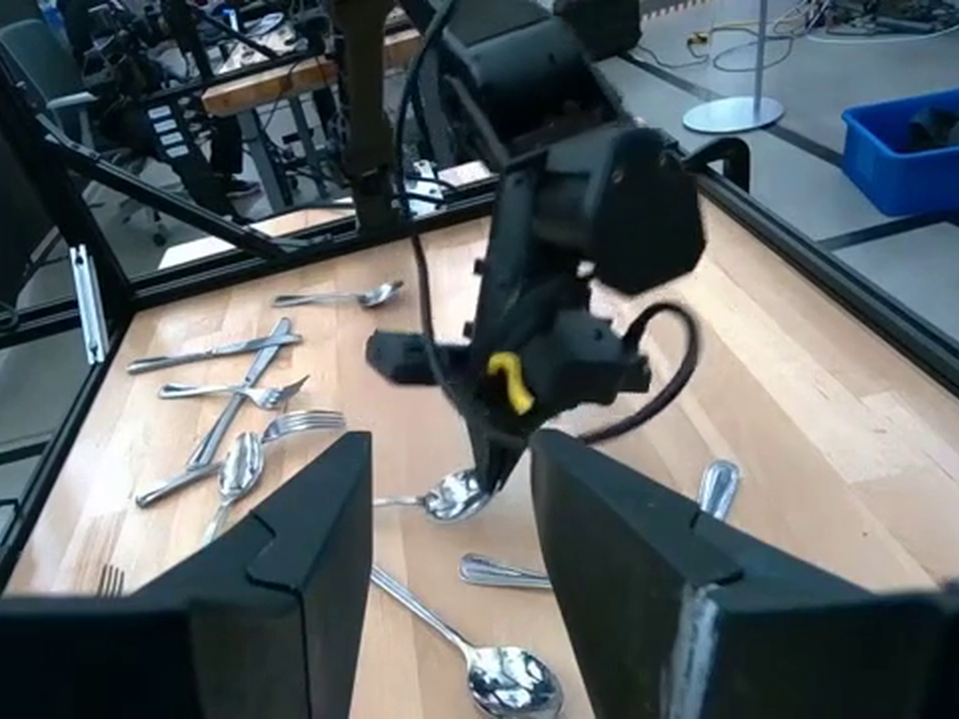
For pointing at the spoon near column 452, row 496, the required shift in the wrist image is down.
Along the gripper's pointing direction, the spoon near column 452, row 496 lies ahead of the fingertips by 12 inches.
